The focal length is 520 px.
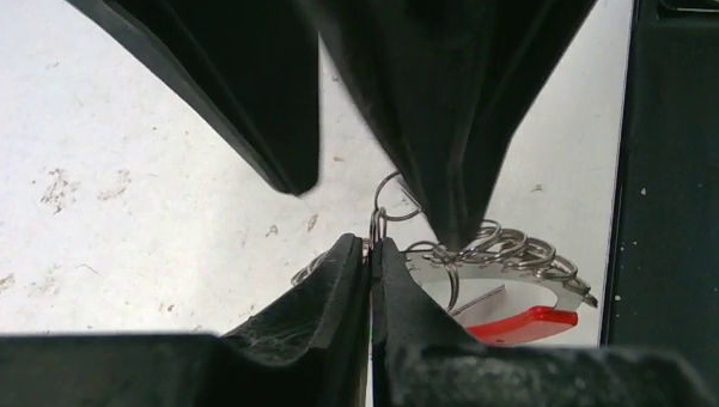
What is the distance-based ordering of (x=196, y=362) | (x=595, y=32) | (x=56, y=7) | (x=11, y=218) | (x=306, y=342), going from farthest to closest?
(x=56, y=7) > (x=11, y=218) > (x=595, y=32) > (x=306, y=342) > (x=196, y=362)

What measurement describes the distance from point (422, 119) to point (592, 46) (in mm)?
263

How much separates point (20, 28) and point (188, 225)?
0.30 metres

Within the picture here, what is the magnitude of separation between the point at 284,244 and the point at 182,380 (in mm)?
264

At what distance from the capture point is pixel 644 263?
0.778 ft

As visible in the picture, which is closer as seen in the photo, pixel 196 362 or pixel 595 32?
pixel 196 362

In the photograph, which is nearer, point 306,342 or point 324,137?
point 306,342

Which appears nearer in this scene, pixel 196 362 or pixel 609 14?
pixel 196 362

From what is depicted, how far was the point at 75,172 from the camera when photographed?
36.5cm

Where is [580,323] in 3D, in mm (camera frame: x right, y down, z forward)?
(102, 55, 235)

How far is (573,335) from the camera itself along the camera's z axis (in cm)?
23.4

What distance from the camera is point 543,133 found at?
0.922 ft

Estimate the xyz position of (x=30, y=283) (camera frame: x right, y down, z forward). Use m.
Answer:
(-0.205, 0.049, 0.333)

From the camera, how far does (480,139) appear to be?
0.311ft

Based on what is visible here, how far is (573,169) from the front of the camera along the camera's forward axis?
10.51 inches

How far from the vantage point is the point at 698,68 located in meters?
0.27

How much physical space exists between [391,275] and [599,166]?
0.655 feet

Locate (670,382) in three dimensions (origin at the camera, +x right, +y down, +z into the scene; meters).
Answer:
(0.019, 0.011, 0.031)

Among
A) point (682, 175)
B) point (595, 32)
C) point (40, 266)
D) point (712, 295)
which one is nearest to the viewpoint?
point (712, 295)

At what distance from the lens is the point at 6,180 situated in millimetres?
381

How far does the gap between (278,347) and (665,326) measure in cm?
21.4

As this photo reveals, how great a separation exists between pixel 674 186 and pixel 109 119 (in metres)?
0.37

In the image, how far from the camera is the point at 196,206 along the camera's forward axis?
324 mm
